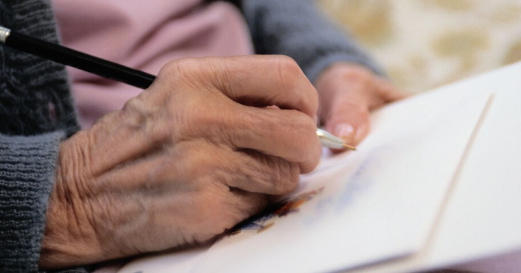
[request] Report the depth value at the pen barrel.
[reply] 32.7cm
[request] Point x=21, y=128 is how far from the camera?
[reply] 37.2cm
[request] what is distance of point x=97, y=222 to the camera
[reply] 32.6cm
